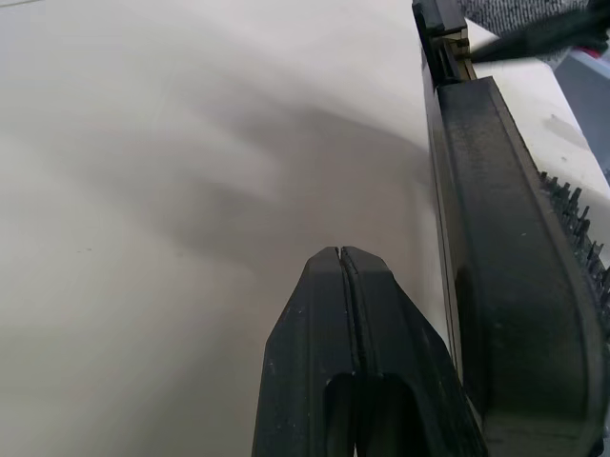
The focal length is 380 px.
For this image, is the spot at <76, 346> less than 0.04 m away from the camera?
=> No.
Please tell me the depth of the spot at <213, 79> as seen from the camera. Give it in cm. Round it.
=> Depth: 20 cm.
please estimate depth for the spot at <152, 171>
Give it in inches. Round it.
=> It's roughly 6 in from the lens.
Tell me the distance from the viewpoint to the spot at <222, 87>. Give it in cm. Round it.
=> It's roughly 20 cm from the lens.
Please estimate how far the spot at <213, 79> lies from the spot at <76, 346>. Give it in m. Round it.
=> About 0.15 m.
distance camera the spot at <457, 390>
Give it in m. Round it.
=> The depth is 0.06 m.
